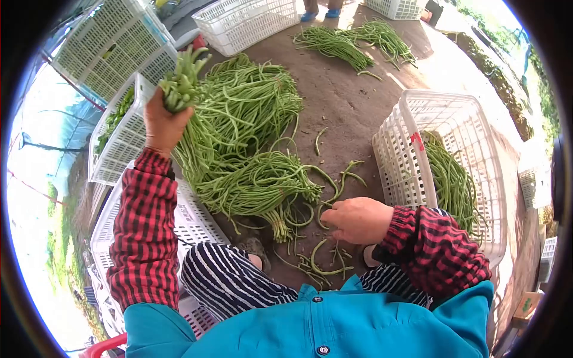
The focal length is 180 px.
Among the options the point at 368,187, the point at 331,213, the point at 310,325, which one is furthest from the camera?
the point at 368,187

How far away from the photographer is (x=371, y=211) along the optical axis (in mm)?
241

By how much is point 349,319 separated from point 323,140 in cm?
65.8

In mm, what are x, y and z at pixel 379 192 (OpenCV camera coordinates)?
(360, 49, 646)

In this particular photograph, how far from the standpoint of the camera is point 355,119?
2.362 ft

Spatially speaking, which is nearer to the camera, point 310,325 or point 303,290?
point 310,325

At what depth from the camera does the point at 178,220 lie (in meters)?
0.497

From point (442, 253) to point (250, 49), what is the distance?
1226mm

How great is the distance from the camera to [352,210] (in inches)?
10.09

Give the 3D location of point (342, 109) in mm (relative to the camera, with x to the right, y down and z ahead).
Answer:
(244, -309, 736)

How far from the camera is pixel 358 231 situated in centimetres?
24.1

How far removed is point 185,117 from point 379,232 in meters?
0.325

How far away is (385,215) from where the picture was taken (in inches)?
8.91

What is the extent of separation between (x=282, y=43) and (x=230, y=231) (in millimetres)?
1051

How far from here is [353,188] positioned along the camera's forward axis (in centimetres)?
66.5

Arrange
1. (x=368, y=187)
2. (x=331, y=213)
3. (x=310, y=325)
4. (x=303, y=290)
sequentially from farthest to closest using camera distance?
1. (x=368, y=187)
2. (x=303, y=290)
3. (x=331, y=213)
4. (x=310, y=325)

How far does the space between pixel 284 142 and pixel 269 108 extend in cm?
16.2

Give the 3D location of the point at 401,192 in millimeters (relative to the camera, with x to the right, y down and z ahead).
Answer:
(368, 40, 504)

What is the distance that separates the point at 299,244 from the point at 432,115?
0.708m

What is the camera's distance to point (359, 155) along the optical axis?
0.693 metres

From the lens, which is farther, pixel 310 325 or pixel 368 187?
pixel 368 187

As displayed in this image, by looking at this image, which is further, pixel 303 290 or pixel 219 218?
pixel 219 218

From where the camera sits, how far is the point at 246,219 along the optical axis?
2.239ft
